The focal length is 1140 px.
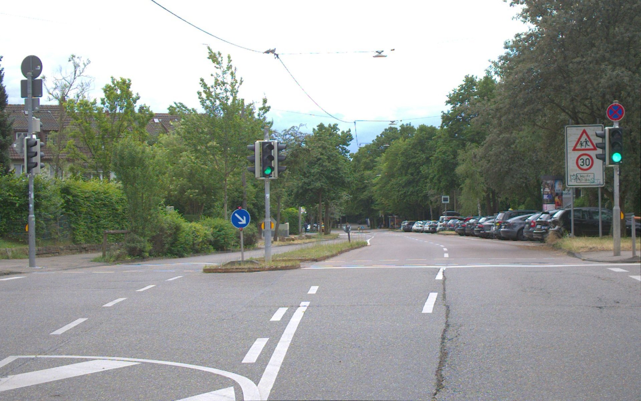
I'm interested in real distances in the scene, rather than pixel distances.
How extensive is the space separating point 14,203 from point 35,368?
87.8ft

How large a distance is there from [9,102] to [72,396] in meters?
73.9

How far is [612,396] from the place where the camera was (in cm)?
820

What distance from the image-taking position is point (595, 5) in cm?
3515

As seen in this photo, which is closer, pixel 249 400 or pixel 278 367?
pixel 249 400

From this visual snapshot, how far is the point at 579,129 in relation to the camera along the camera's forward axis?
1468 inches

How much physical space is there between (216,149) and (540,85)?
53.7 ft

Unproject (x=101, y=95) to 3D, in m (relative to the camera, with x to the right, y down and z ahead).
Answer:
(-12.88, -5.92, 67.89)

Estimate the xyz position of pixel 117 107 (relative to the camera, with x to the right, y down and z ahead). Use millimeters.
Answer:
(-11718, -5154, 66648)

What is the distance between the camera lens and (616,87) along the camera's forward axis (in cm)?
3383

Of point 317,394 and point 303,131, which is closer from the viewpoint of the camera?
point 317,394

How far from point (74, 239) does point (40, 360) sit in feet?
93.5

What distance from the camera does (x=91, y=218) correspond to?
3984 centimetres

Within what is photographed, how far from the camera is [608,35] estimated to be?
115 feet

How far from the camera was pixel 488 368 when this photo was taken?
936 cm

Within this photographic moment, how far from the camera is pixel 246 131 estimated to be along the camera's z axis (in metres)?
48.0

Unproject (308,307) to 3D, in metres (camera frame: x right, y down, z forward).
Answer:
(-0.12, 1.38, 14.35)

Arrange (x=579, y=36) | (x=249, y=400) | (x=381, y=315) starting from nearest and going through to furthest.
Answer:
(x=249, y=400) < (x=381, y=315) < (x=579, y=36)

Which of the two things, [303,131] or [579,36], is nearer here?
[579,36]

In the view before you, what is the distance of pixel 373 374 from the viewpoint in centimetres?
913

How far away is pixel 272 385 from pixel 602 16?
2905 centimetres

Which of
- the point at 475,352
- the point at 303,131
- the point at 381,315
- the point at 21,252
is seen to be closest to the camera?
the point at 475,352

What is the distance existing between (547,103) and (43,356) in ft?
92.4
